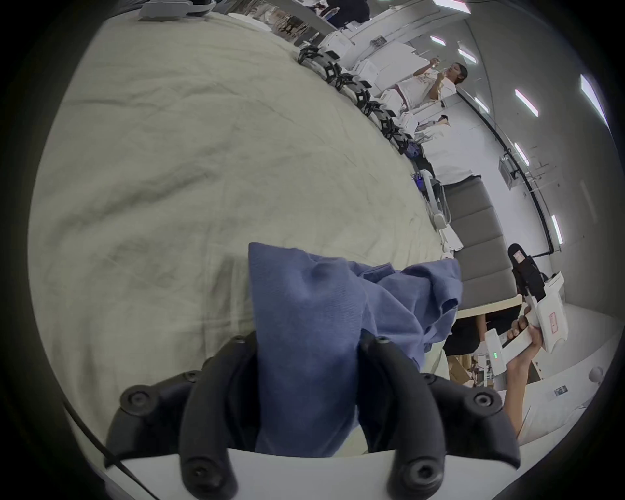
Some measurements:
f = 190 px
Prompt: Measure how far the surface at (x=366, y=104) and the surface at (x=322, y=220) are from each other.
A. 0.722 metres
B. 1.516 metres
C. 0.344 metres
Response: A

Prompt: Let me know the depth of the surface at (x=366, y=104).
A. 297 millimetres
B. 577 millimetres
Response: B

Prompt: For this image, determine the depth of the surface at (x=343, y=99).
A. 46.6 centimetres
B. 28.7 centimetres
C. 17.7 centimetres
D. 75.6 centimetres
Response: A

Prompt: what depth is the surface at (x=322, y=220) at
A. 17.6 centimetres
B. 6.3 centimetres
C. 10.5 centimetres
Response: A

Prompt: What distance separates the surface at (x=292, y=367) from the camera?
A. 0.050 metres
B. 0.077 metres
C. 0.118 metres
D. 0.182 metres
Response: B

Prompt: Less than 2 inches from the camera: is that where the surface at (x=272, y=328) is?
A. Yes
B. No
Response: B

